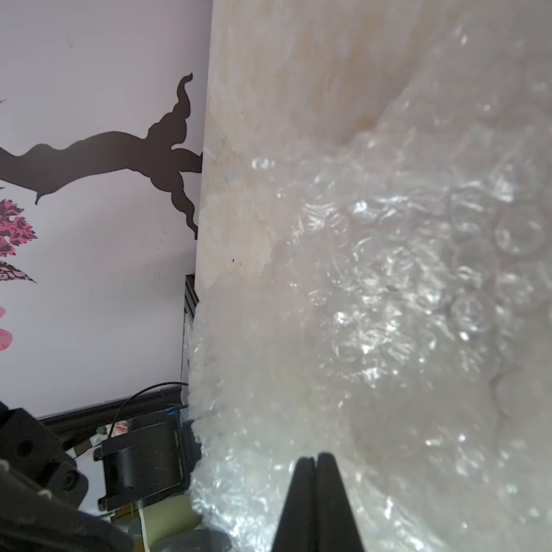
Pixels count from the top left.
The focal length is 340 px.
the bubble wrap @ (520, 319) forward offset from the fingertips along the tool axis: 56 millimetres
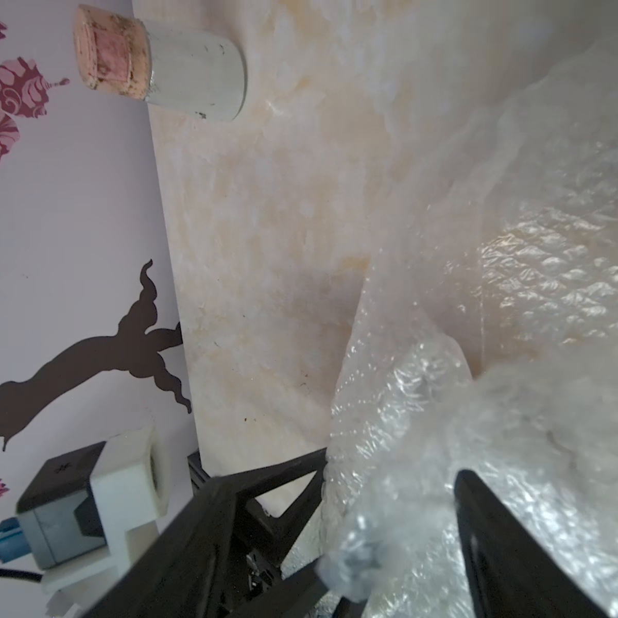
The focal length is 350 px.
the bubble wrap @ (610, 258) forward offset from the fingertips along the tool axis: 80 millimetres
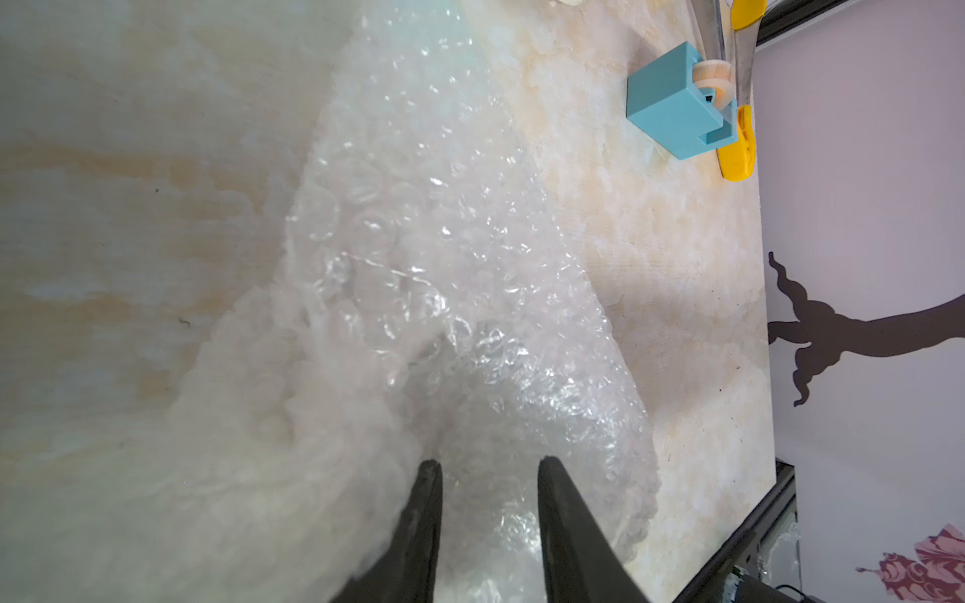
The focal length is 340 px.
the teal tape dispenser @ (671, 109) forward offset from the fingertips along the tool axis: 287 millimetres
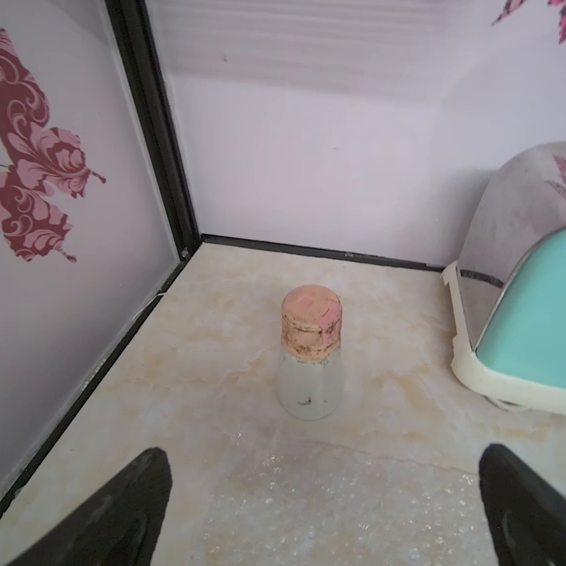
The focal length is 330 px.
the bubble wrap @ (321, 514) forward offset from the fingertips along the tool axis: 88 millimetres
